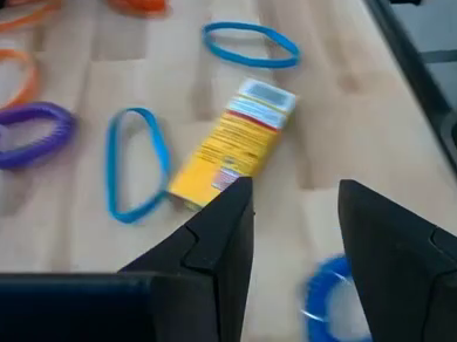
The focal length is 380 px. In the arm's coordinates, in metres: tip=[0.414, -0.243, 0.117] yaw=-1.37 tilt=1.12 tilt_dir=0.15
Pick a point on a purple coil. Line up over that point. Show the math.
Purple coil: at (22, 134)
Spot straight below the gripper: (262, 312)
Gap right in the picture ≈ -0.147 m
Gap up in the picture ≈ 0.096 m
Picture right, in the arm's axes = (cos(yaw), sin(yaw)) = (cos(-1.37), sin(-1.37)) = (0.199, -0.980)
Picture up, in the arm's axes = (-sin(yaw), cos(yaw)) = (0.980, 0.199)
Move = gap right × picture right + gap up × picture up = -0.147 × (0.199, -0.980) + 0.096 × (0.980, 0.199) = (0.065, 0.163) m
New position = tip + move = (0.414, -0.243) + (0.065, 0.163) = (0.479, -0.080) m
Length of the move = √(0.065² + 0.163²) = 0.175 m
Lined up already (within 0.02 m)? 0.175 ≥ 0.02, so no
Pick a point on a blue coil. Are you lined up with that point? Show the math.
Blue coil: at (326, 294)
Spot straight below the gripper: (262, 312)
Gap right in the picture ≈ 0.029 m
Gap up in the picture ≈ 0.006 m
Picture right, in the arm's axes = (cos(yaw), sin(yaw)) = (cos(-1.37), sin(-1.37)) = (0.199, -0.980)
Picture up, in the arm's axes = (-sin(yaw), cos(yaw)) = (0.980, 0.199)
Move = gap right × picture right + gap up × picture up = 0.029 × (0.199, -0.980) + 0.006 × (0.980, 0.199) = (0.012, -0.027) m
New position = tip + move = (0.414, -0.243) + (0.012, -0.027) = (0.426, -0.270) m
Length of the move = √(0.012² + (-0.027)²) = 0.030 m
Lined up (within 0.02 m)? 0.030 ≥ 0.02, so no
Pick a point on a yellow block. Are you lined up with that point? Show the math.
Yellow block: at (233, 143)
Spot straight below the gripper: (262, 312)
Gap right in the picture ≈ -0.019 m
Gap up in the picture ≈ 0.084 m
Picture right, in the arm's axes = (cos(yaw), sin(yaw)) = (cos(-1.37), sin(-1.37)) = (0.199, -0.980)
Picture up, in the arm's axes = (-sin(yaw), cos(yaw)) = (0.980, 0.199)
Move = gap right × picture right + gap up × picture up = -0.019 × (0.199, -0.980) + 0.084 × (0.980, 0.199) = (0.079, 0.035) m
New position = tip + move = (0.414, -0.243) + (0.079, 0.035) = (0.493, -0.208) m
Length of the move = √(0.079² + 0.035²) = 0.086 m
Lined up (within 0.02 m)? 0.086 ≥ 0.02, so no
